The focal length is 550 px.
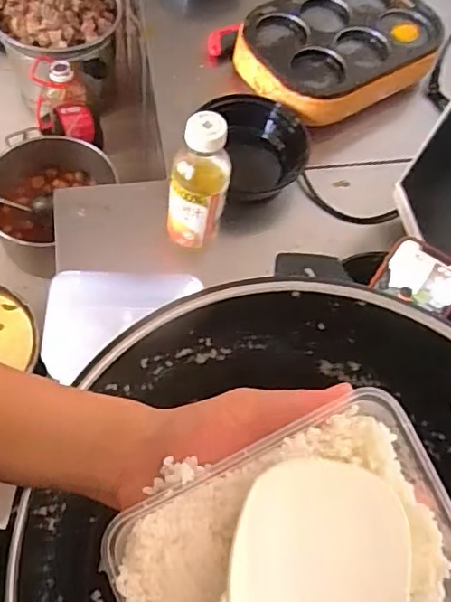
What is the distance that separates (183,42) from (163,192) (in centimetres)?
33.5

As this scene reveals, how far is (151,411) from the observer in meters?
0.319

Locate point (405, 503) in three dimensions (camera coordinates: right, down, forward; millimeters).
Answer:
(89, 102, 300)

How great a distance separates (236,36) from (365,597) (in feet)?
2.559

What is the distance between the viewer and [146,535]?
0.887ft

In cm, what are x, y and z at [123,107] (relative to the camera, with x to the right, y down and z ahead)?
(-34.2, -63.8, 175.1)

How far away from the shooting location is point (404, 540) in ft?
0.949

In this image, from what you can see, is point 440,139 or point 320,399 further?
point 440,139

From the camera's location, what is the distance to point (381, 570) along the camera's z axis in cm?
28.8

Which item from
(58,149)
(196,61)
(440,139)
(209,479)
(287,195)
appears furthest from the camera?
(58,149)

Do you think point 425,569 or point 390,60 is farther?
point 390,60

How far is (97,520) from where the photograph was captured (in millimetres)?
567

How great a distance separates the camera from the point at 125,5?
1565mm

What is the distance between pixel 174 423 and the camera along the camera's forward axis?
30.7 centimetres

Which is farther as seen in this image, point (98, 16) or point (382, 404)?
point (98, 16)

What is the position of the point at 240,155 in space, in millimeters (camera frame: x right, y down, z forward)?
(18, -220, 827)

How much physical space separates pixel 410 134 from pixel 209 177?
0.465m

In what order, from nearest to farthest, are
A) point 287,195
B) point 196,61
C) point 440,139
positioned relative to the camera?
point 440,139 < point 287,195 < point 196,61

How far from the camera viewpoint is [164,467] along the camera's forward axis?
0.958 feet

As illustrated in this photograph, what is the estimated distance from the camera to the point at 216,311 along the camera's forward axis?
1.387 feet

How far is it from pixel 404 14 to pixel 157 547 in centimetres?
86.7

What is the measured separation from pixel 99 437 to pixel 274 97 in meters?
0.612

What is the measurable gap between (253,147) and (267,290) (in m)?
0.461
